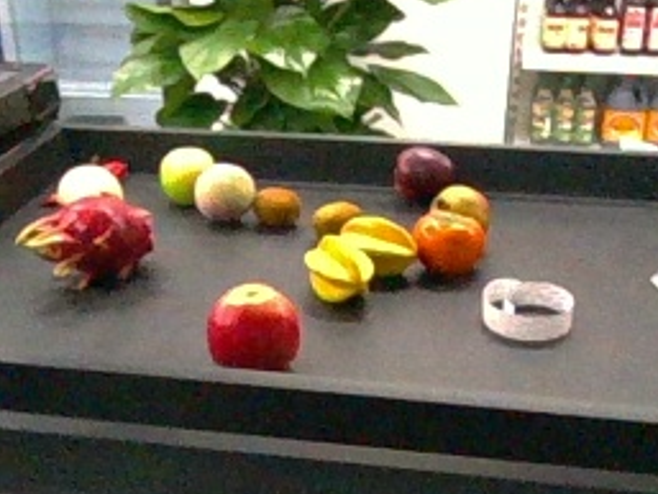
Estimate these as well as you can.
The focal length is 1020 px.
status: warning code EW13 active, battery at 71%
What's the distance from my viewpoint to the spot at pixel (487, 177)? 1.4 metres
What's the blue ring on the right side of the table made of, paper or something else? Can't tell the material, but it's white, not blue
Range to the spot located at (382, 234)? 1.2 metres
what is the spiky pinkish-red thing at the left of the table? a dragon fruit
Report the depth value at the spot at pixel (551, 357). 1.0 metres
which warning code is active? The active warning code is EW13.
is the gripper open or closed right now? can't tell, gripper isn't in view
